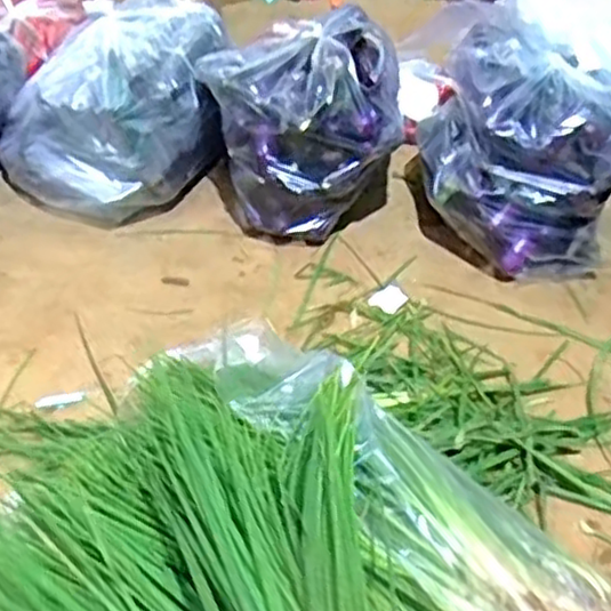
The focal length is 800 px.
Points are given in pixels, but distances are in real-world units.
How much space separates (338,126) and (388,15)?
1.05m

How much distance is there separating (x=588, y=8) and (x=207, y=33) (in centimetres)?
73.5

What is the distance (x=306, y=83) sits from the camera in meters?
1.22

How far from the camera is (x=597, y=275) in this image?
132.3 centimetres

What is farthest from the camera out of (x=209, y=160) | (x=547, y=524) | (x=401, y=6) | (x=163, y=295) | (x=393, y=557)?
(x=401, y=6)

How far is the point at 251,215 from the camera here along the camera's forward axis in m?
1.32

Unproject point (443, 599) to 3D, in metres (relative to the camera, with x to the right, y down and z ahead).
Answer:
(0.107, 0.227, 0.622)

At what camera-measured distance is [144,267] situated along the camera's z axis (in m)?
1.27

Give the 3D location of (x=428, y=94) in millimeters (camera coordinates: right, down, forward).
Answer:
(238, -409, 1557)

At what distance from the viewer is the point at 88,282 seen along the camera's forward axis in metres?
1.24

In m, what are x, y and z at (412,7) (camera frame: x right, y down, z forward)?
(0.287, -0.798, 2.154)

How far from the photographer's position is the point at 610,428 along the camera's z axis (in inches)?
42.55

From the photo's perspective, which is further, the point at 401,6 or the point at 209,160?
the point at 401,6

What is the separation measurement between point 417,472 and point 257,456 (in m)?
0.14

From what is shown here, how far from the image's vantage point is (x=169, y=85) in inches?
50.56

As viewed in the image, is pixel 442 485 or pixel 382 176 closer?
pixel 442 485

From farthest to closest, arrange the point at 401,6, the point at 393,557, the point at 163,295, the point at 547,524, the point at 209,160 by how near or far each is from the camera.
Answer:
the point at 401,6 > the point at 209,160 > the point at 163,295 > the point at 547,524 > the point at 393,557

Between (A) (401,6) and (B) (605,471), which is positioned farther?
(A) (401,6)

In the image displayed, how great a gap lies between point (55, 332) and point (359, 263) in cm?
49.3

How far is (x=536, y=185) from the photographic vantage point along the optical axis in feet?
3.97

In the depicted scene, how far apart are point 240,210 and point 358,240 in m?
0.20

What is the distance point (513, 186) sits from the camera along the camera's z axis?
1.23 meters

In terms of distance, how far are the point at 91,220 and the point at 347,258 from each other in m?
0.44
